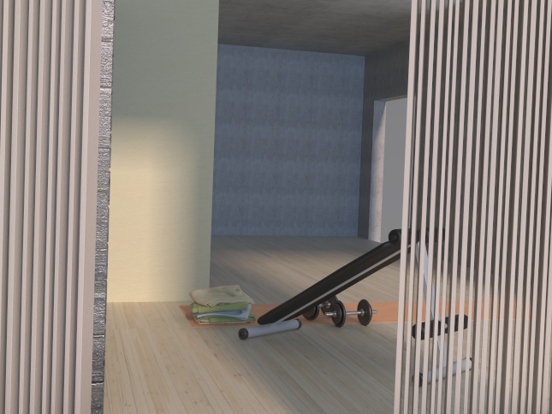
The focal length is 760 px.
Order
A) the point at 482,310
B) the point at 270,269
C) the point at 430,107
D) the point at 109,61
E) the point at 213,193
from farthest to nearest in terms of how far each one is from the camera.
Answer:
the point at 213,193 → the point at 270,269 → the point at 482,310 → the point at 109,61 → the point at 430,107

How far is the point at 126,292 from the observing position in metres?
5.63

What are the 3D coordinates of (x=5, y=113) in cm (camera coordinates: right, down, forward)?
(-71, -25, 201)

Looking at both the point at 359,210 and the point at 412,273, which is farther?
the point at 359,210

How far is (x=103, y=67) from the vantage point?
8.40 feet

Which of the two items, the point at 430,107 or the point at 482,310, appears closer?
the point at 430,107

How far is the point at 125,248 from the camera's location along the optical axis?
5.61 meters

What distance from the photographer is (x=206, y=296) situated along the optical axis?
507cm

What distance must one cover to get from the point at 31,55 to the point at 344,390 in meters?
2.23

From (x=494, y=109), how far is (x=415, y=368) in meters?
0.85

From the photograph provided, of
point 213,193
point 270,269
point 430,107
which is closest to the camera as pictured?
point 430,107

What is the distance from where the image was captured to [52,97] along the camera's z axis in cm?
204

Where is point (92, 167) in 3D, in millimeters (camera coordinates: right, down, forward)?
(-503, -109, 2096)

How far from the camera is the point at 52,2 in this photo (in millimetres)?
2052

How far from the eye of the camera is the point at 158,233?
18.6ft

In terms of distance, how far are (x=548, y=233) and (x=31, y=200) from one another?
1594 millimetres

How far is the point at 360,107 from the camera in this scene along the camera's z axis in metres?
11.6

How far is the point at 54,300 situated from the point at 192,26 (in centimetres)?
389

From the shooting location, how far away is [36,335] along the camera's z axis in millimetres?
2066

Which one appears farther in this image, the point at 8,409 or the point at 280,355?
the point at 280,355

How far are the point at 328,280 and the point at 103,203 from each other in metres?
1.84

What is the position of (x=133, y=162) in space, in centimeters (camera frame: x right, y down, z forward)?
(-104, -32, 558)

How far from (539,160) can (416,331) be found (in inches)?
27.0
